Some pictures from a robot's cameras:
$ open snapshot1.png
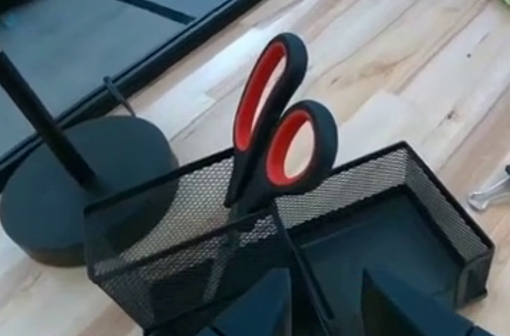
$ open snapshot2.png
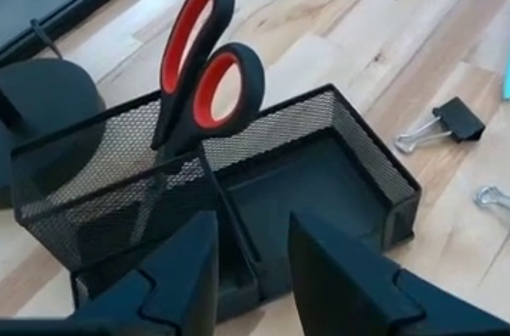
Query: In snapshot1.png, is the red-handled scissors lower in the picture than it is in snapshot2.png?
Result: Yes.
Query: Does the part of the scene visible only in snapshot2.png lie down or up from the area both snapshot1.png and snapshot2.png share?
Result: Down.
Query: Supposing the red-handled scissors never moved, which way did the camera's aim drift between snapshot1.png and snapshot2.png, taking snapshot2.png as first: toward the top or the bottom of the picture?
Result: The top.
